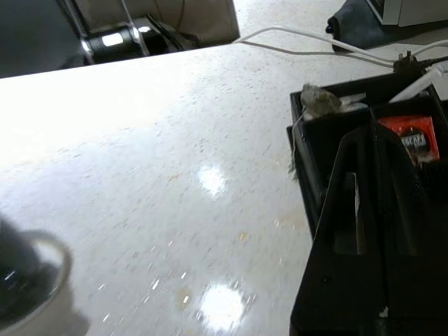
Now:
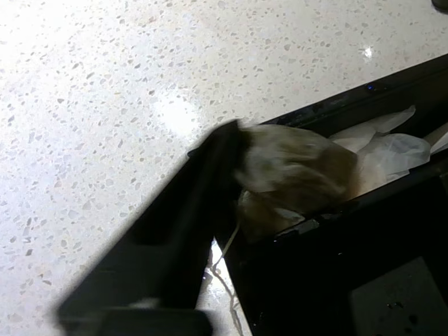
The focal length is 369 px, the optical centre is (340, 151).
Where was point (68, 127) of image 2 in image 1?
[219, 107]
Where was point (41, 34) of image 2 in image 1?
[208, 71]
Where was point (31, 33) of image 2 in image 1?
[203, 70]
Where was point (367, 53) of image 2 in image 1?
hidden
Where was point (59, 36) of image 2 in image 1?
[216, 73]
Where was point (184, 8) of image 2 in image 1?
[274, 66]
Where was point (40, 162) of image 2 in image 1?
[207, 119]
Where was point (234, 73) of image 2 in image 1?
hidden
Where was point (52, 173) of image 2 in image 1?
[212, 123]
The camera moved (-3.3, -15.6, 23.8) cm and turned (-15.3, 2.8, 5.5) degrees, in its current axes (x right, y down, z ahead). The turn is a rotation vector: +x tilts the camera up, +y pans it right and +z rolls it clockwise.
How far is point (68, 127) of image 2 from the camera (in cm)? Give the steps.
In image 1: (219, 107)
Lens distortion: small
Corrected for the turn = (219, 107) rotated by (15.3, -2.8, -5.5) degrees = (181, 14)
Disparity in x = 181 - 68 = 113 px
Pixels from centre = 181 - 340 = -159 px
Depth = (focal length * move right - pixels from centre * move ahead) / disparity = (369 * (-3.3) - (-159) * 23.8) / 113 = (-1217.7 - (-3784.2)) / 113 = 2566.5 / 113 = 22.7 cm
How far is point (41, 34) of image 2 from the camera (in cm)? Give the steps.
In image 1: (208, 71)
Lens distortion: small
Corrected for the turn = (208, 71) rotated by (15.3, -2.8, -5.5) degrees = (160, -28)
Disparity in x = 160 - 41 = 119 px
Pixels from centre = 160 - 340 = -180 px
Depth = (focal length * move right - pixels from centre * move ahead) / disparity = (369 * (-3.3) - (-180) * 23.8) / 119 = (-1217.7 - (-4284)) / 119 = 3066.3 / 119 = 25.8 cm
